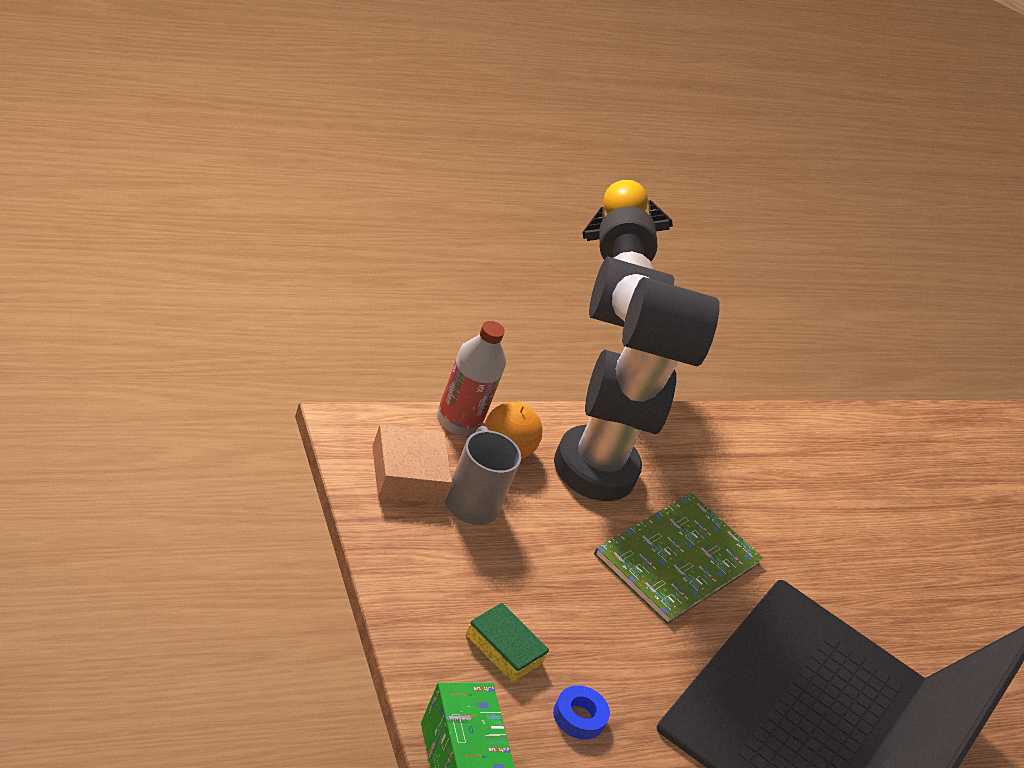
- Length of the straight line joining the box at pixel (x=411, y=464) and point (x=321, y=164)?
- The segment joining the box at pixel (x=411, y=464) and point (x=321, y=164) has a length of 5.3 feet.
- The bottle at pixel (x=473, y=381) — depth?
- In camera coordinates, the bottle at pixel (x=473, y=381) has a depth of 7.9 feet.
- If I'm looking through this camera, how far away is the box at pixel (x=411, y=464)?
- The box at pixel (x=411, y=464) is at a depth of 7.7 feet.
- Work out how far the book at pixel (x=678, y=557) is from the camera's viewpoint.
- The distance from the camera to the book at pixel (x=678, y=557) is 7.9 feet.
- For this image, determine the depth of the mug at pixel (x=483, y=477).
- The distance between the camera and the mug at pixel (x=483, y=477) comes out to 7.6 feet.
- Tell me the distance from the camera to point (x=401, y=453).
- The camera sees point (x=401, y=453) at a depth of 7.7 feet.
